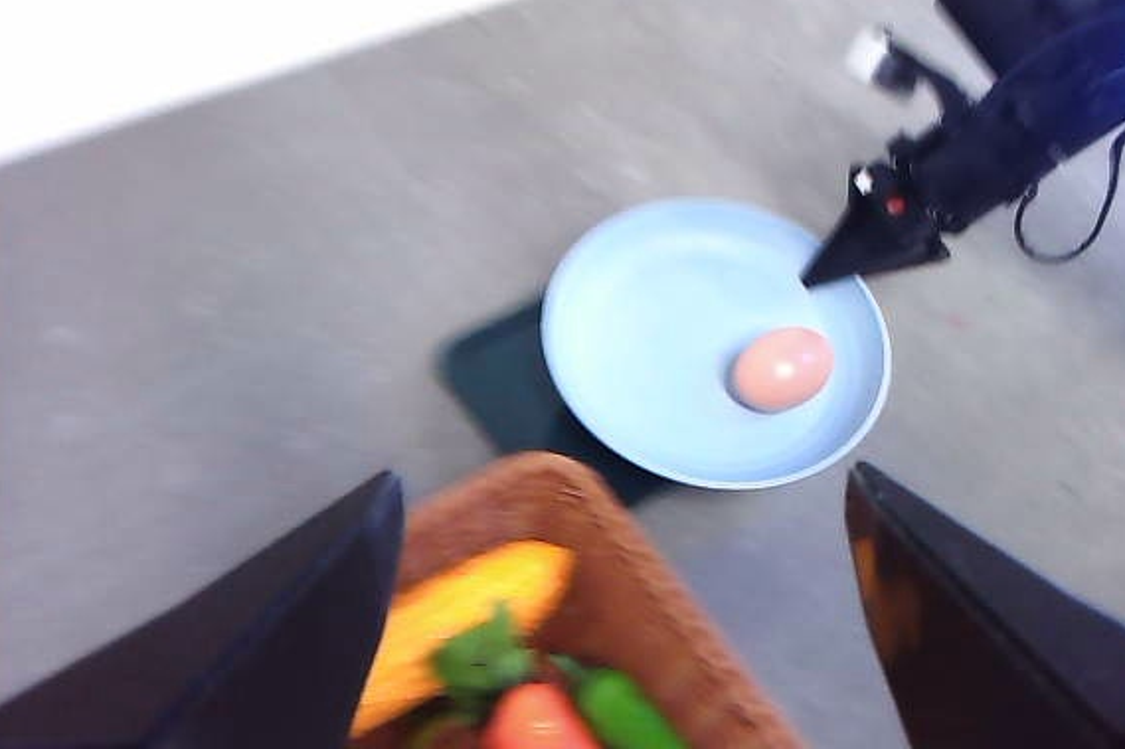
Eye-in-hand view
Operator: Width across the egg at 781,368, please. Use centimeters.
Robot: Probably around 6.6 cm.
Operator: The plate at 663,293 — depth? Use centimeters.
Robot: It's 64.4 cm away.
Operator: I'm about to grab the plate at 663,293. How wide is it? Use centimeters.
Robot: Something like 22.3 cm.
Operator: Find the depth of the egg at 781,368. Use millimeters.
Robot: It's 566 mm away.
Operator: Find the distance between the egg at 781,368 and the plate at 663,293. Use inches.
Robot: About 4.6 in, straight-line.
